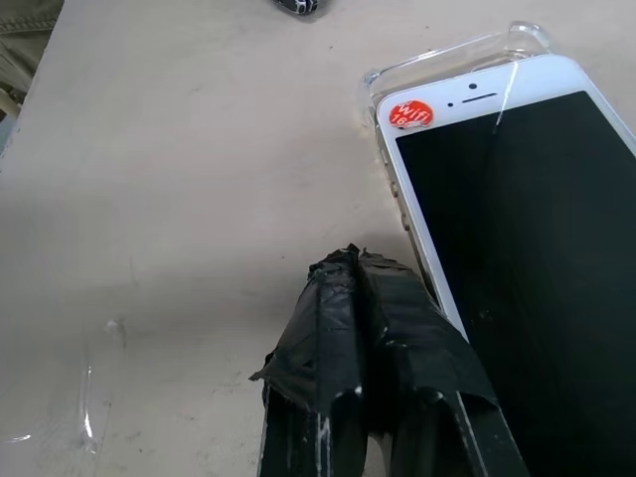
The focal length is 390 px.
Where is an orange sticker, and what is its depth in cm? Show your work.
Position in the image: (411, 113)
Edges: (390, 116), (433, 112)
Size in the image = sqrt((433 - 390)^2 + (116 - 112)^2) = 43 px
Actual size: about 1.2 cm
Depth = focal length * actual size / size in the image = 390 * 1.2 / 43 = 10.9 cm
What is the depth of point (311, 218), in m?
0.108
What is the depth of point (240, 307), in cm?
10.1
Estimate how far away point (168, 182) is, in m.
0.125
